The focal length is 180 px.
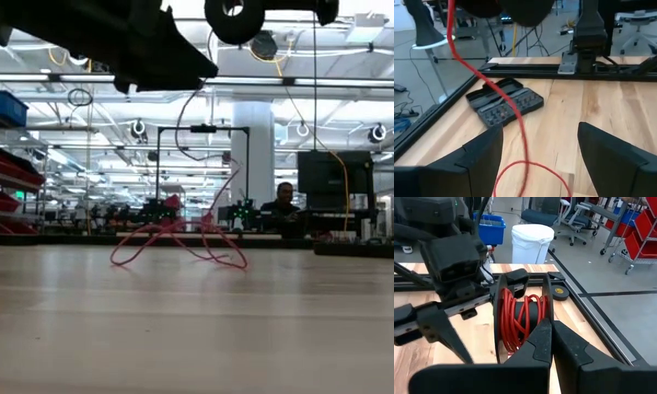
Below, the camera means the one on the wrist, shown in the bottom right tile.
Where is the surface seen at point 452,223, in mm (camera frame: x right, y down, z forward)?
(-89, -87, 221)

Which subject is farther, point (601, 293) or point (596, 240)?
point (596, 240)

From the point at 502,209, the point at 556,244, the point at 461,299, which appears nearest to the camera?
the point at 461,299

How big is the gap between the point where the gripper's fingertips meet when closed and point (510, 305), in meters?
0.033

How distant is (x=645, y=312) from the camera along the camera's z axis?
6.630 feet

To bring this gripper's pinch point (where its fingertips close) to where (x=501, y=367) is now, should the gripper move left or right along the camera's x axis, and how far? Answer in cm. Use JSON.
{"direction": "left", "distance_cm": 2.1}

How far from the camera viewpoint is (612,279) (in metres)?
2.562

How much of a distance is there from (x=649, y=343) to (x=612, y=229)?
2.281 meters

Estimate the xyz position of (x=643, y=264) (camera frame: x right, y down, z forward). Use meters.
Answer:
(2.256, -0.602, 3.242)

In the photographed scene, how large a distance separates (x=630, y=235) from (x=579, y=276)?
1212 mm

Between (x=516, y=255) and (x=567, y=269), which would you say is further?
(x=567, y=269)

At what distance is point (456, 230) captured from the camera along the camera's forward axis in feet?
0.750

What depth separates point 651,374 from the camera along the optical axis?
34 millimetres

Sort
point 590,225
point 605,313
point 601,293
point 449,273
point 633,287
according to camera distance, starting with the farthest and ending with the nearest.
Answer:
point 590,225 > point 633,287 > point 601,293 > point 605,313 > point 449,273

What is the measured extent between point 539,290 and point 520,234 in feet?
3.769

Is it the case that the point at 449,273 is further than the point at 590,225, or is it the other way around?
the point at 590,225

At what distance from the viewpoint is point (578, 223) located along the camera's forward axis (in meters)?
3.439

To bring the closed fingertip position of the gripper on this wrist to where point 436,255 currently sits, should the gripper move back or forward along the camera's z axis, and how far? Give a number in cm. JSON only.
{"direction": "forward", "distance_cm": 7.3}

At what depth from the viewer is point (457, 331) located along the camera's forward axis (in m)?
0.474

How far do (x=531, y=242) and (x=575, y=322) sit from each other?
1271 mm

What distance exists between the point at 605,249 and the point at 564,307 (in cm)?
319.7

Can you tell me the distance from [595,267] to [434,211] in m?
2.925

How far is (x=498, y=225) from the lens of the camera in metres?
1.927

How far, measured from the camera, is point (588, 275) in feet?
8.389

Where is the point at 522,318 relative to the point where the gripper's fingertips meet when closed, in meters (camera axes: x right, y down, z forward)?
(-0.018, -0.003, 0.014)

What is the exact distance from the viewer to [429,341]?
0.218 metres

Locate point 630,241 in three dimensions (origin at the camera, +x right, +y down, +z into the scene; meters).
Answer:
(1.719, -0.888, 2.780)
